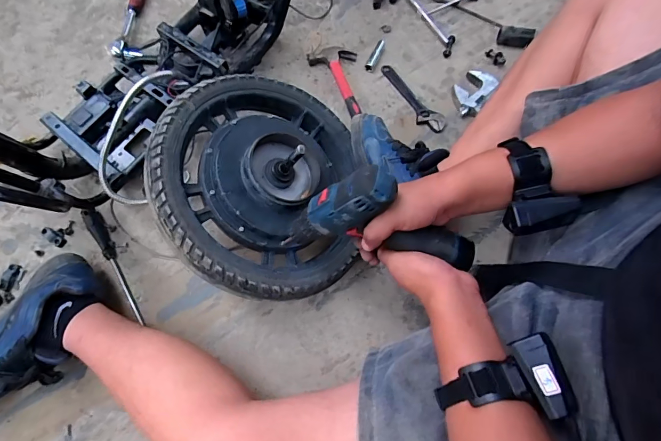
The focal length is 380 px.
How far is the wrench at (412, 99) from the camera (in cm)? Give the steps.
Edges: (381, 70), (443, 130)
Physical span across the view ≈ 18.3 cm
Span in pixels = sqrt((443 - 381)^2 + (130 - 70)^2) = 86 px
Distance from the camera = focal length * physical span / span in pixels = 380 * 18.3 / 86 = 80.9 cm
